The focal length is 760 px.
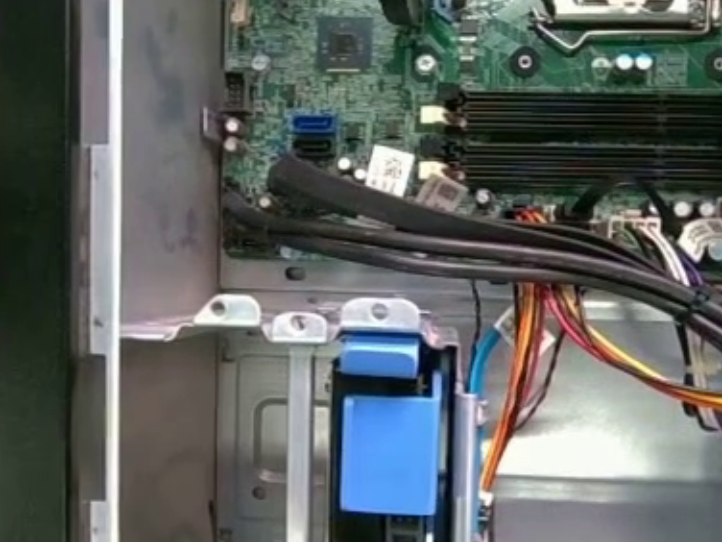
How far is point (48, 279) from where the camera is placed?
159mm

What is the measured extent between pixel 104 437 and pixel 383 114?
18.9 centimetres

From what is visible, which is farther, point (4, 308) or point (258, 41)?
point (258, 41)

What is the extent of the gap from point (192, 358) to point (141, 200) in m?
0.077

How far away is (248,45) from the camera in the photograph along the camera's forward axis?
317 millimetres

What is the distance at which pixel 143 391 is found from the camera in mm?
244

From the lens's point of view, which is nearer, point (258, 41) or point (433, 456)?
point (433, 456)

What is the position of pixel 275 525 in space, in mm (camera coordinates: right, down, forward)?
(-37, 111, 326)

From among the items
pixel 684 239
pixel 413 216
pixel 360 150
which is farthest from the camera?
pixel 360 150

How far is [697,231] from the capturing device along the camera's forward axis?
28.6cm

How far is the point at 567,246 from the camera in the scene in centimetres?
24.2

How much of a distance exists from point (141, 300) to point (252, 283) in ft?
0.267

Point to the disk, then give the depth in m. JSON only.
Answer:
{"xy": [394, 456], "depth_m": 0.167}

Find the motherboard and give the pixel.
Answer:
(396, 27)

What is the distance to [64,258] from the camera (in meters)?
0.159

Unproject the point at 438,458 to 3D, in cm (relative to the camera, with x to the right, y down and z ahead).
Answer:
(1.7, 4.2, 16.8)

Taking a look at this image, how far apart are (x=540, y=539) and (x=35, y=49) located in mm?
267

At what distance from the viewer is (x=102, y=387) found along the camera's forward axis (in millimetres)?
165

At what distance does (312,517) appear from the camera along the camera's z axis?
0.174 metres
